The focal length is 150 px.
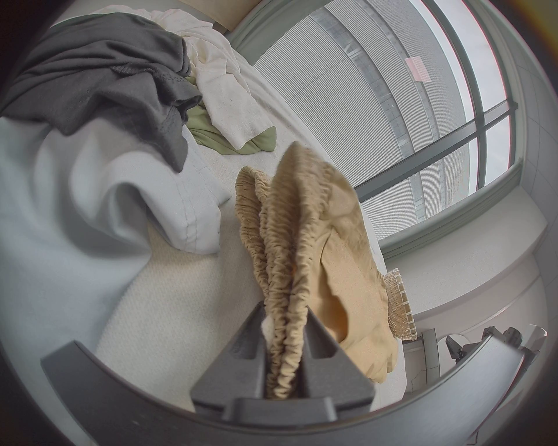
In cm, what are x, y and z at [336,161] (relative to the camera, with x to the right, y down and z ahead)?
(48.0, -52.0, 115.4)

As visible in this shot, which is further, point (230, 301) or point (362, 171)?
point (362, 171)

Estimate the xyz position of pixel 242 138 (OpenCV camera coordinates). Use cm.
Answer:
(-3.8, -9.1, 14.4)

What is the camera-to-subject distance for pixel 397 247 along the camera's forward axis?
146.2cm

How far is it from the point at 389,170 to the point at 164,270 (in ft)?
5.178

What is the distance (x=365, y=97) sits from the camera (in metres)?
0.776

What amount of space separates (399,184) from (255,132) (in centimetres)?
149.5

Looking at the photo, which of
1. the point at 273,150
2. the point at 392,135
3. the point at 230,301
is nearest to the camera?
the point at 230,301

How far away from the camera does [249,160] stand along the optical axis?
0.166 meters

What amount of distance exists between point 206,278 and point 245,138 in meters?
0.142

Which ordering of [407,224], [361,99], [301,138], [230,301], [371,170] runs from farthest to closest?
[407,224] > [371,170] > [361,99] > [301,138] > [230,301]

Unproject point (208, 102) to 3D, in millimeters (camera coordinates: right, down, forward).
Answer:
(-65, -111, 107)

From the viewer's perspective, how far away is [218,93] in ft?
0.382

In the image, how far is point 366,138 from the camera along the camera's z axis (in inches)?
39.01

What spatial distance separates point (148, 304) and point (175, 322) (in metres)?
0.015

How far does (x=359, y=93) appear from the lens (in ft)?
2.522

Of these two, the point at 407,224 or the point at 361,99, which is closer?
the point at 361,99

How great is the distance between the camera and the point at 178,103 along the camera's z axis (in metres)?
0.070

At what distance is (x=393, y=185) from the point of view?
1.102 m

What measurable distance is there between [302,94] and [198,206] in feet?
3.872

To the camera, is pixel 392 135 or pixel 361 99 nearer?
pixel 361 99

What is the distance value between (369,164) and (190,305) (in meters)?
1.483

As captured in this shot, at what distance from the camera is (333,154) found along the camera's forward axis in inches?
44.13
